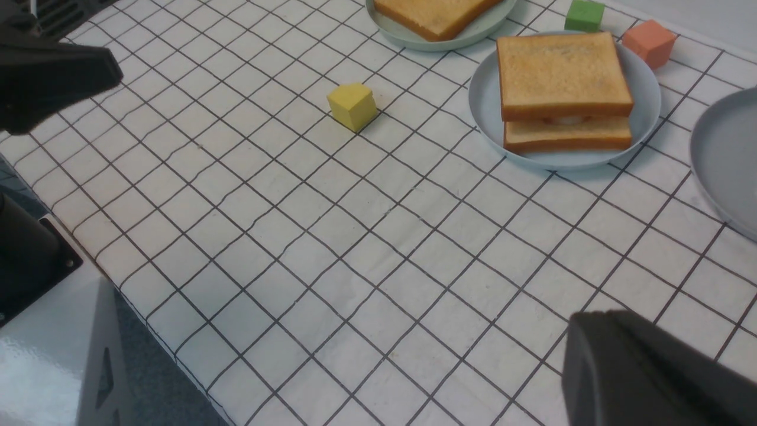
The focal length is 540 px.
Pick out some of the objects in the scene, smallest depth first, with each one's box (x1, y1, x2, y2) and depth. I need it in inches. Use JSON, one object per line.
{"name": "gray plate", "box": [690, 88, 757, 241], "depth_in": 19.9}
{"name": "bread slice", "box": [504, 117, 632, 154], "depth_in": 20.1}
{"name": "bread slice", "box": [497, 32, 633, 121], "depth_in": 20.7}
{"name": "orange block", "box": [622, 20, 675, 69], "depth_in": 21.7}
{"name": "yellow block", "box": [327, 83, 377, 133], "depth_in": 21.9}
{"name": "light blue plate", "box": [468, 44, 661, 171], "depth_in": 23.0}
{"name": "light green plate", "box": [366, 0, 517, 51], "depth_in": 25.3}

